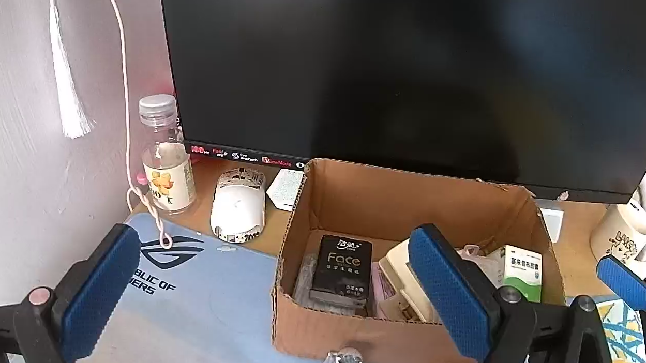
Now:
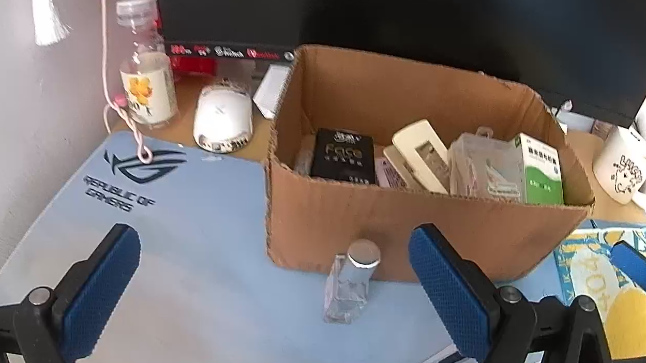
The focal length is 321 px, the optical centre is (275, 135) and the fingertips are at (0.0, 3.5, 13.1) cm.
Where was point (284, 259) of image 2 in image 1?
[286, 348]
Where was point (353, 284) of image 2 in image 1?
out of view
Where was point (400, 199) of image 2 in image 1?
[382, 324]
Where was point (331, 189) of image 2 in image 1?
[324, 317]
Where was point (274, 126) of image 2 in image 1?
[283, 243]
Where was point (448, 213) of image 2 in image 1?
[422, 333]
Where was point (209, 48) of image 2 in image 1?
[227, 152]
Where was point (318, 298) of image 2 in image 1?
out of view
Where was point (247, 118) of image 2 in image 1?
[260, 211]
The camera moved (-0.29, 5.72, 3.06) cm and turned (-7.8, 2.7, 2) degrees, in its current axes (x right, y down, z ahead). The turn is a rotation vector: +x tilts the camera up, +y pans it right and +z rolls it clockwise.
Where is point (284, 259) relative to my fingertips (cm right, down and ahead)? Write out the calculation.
In image 1: (286, 348)
Lens distortion: too large to triangulate
Estimated depth ≈ 21.2 cm
Right of the camera ≈ 0.7 cm
Down from the camera ≈ 8.7 cm
Offset = (right, down, depth) − fingertips = (0.7, 8.7, 21.2) − (0.0, 3.5, 13.1) = (0.7, 5.2, 8.1) cm
Is that point where the fingertips would close? no
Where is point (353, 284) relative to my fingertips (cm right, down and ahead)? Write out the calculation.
In image 1: out of view, so can't triangulate
Estimated depth ≈ 16.1 cm
Right of the camera ≈ 4.4 cm
Down from the camera ≈ 8.3 cm
Offset = (right, down, depth) − fingertips = (4.4, 8.3, 16.1) − (0.0, 3.5, 13.1) = (4.4, 4.8, 3.0) cm
Is that point where the fingertips would close? no
